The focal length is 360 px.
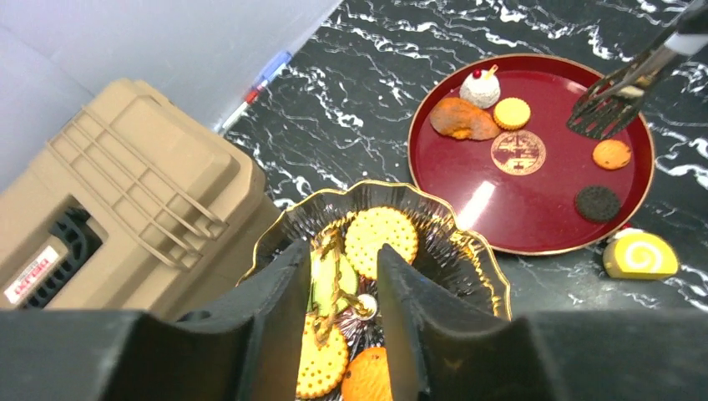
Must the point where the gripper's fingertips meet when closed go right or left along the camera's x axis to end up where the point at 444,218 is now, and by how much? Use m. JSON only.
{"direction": "right", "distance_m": 0.064}

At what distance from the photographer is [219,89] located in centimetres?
60.9

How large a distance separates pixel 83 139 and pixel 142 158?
9.0 cm

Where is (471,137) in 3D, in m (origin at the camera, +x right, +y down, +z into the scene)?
(0.177, -0.095, 0.516)

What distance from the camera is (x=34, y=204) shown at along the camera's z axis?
0.360 metres

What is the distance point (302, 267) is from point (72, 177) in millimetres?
357

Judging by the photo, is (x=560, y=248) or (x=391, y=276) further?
(x=560, y=248)

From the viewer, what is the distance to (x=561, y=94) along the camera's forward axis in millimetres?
518

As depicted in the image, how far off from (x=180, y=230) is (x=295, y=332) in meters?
0.258

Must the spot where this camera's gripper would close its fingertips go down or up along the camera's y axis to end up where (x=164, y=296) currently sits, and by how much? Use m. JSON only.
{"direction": "down", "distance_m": 0.069}

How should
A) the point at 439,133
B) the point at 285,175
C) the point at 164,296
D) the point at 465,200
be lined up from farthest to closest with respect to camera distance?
the point at 285,175 → the point at 439,133 → the point at 465,200 → the point at 164,296

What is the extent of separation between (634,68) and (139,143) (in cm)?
44.2

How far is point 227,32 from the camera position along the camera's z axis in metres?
0.567

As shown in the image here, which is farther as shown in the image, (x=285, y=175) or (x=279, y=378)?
(x=285, y=175)

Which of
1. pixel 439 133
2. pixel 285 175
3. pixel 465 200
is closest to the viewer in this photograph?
pixel 465 200

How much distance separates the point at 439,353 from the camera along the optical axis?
0.179 feet

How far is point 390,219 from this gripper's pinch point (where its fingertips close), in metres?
0.096

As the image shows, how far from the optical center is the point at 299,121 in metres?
0.602

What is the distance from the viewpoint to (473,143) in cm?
51.8

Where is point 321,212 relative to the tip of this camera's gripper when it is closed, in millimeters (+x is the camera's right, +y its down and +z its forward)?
(-16, -12, 105)

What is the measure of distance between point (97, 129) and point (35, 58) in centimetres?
12.3

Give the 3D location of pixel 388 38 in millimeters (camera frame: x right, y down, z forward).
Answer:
(72, -288, 627)

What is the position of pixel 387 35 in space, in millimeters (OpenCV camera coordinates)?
(71, -295, 629)

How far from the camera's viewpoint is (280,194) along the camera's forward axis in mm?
559

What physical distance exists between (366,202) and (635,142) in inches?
16.85

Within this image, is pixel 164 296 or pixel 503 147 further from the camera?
pixel 503 147

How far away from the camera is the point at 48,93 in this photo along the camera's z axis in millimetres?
430
